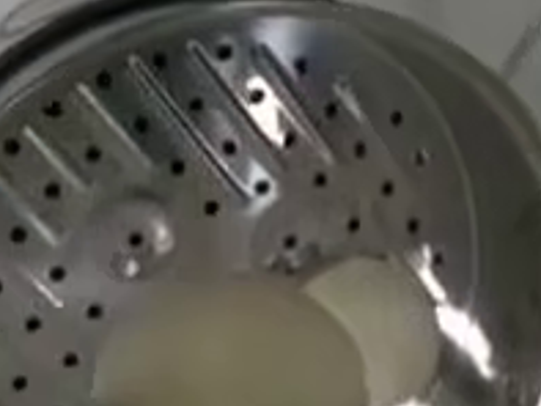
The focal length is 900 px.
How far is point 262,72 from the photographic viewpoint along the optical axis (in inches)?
15.26

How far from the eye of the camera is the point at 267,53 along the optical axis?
0.386 m

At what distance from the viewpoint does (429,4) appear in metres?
0.574

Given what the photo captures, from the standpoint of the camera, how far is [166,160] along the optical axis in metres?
0.383

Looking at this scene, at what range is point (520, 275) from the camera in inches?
16.80

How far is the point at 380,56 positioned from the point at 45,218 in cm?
16.3

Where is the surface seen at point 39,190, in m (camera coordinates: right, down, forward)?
(-0.096, -0.005, 0.366)

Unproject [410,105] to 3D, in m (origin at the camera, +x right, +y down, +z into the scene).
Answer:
(0.063, -0.044, 0.420)

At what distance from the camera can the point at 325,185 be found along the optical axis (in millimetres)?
414

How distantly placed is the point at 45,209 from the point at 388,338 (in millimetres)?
161

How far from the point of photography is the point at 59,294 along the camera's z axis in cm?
38.2

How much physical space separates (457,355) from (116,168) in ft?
0.667

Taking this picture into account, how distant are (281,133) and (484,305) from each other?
0.141m

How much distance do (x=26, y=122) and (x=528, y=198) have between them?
217mm

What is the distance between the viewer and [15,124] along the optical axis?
353mm

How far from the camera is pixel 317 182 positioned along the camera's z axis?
0.413 meters

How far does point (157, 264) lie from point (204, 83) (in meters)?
0.082

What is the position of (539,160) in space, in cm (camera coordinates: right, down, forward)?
(10.7, -1.7, 37.0)
